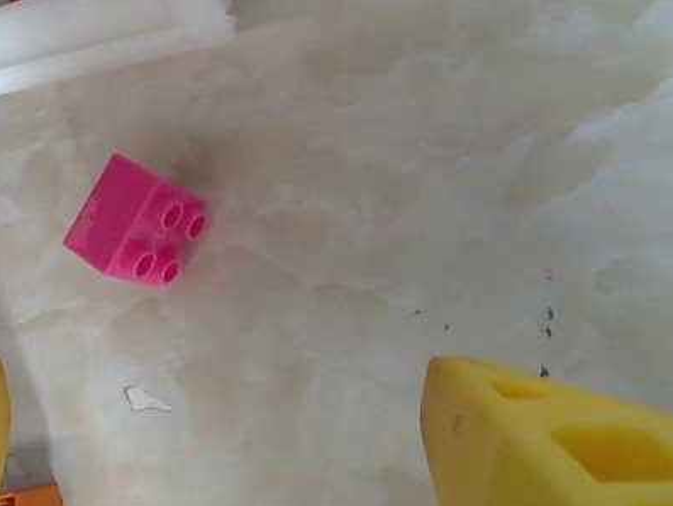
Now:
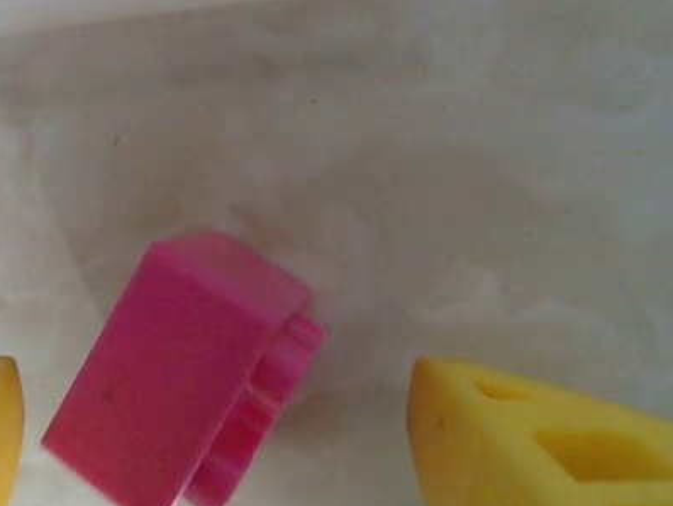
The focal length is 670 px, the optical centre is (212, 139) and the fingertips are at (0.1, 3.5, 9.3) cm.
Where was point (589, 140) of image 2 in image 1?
[334, 118]
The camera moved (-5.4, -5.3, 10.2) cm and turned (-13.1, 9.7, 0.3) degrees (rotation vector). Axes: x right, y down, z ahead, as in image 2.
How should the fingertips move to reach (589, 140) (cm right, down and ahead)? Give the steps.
Match in image 1: (334, 118)
Lens distortion: small
With the camera's turn undone = (334, 118) rotated by (13.1, -9.7, -0.3) degrees = (220, -38)
Disparity in x = 220 − 589 = -369 px
Pixels from centre = 220 − 212 = 8 px
Depth = (focal length × move right − pixels from centre × move ahead) / disparity = (670 × (-5.4) − 8 × 10.2) / (-369) = (-3618 − 81.6) / (-369) = -3699.6 / (-369) = 10.0 cm
Right of the camera = (x − centre x) × depth / focal length = (589 − 212) × 10.0 / 670 = 5.6 cm
Down from the camera = (y − centre y) × depth / focal length = (140 − 139) × 10.0 / 670 = 0.0 cm
Offset = (right, down, depth) − fingertips = (5.6, 0.0, 10.0) − (0.1, 3.5, 9.3) = (5.5, -3.5, 0.7) cm
Would the fingertips close on that exact spot? no
